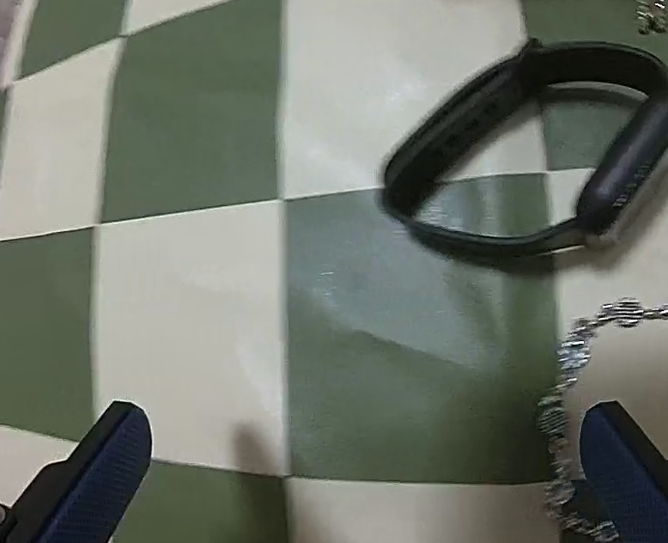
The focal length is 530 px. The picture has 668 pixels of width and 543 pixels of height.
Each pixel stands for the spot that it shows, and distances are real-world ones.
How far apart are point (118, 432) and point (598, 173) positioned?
0.109m

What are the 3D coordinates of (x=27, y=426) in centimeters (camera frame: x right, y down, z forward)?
(-12.3, 6.2, 17.8)

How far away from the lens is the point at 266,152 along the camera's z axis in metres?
0.154

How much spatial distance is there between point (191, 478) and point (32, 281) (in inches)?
4.02

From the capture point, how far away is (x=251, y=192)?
154 millimetres

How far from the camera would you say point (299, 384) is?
0.142 m

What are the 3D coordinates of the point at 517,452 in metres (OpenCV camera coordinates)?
(0.045, 0.045, 0.120)

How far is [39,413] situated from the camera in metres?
0.177

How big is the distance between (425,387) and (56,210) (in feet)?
0.498

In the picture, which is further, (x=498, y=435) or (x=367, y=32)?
(x=367, y=32)

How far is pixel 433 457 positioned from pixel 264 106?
0.113m

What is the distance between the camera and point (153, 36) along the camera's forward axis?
0.587ft

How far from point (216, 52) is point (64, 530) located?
0.151m

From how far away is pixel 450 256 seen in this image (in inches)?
5.19

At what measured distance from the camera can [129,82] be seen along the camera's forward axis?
180 millimetres

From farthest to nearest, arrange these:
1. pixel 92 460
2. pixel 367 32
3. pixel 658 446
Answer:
pixel 367 32 > pixel 658 446 > pixel 92 460

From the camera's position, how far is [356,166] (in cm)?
14.4

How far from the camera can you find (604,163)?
9.4 cm

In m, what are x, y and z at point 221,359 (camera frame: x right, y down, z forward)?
(-0.033, 0.026, 0.151)

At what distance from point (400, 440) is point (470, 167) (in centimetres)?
7.3

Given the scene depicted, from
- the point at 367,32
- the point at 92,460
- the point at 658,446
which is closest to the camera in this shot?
the point at 92,460

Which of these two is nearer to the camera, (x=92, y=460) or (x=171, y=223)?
(x=92, y=460)

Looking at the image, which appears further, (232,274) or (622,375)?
(232,274)
